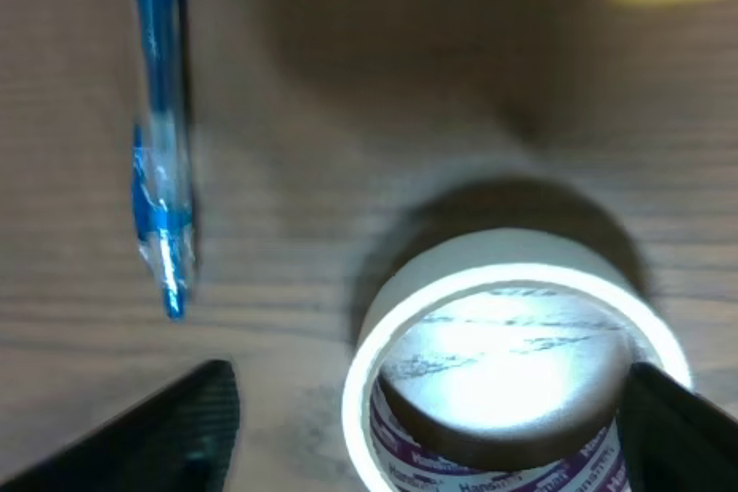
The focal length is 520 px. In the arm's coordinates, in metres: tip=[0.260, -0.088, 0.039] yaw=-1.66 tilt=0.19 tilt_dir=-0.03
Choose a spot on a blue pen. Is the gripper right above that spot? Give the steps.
Blue pen: pixel (161, 172)
Where the gripper would land: (421, 307)
Error right in the picture ≈ -0.069 m
Error up in the picture ≈ 0.030 m
Picture right, in the arm's axes = (cos(yaw), sin(yaw)) = (cos(-1.66), sin(-1.66)) = (-0.089, -0.996)
Picture up, in the arm's axes = (-sin(yaw), cos(yaw)) = (0.996, -0.089)
Move = error right * picture right + error up * picture up = -0.069 * (-0.089, -0.996) + 0.030 * (0.996, -0.089) = (0.036, 0.066) m
Target = tip + move = (0.260, -0.088) + (0.036, 0.066) = (0.296, -0.022) m
Distance to move = sqrt(0.036^2 + 0.066^2) = 0.075 m
Lined up (within 0.02 m)? 0.075 >= 0.02, so no
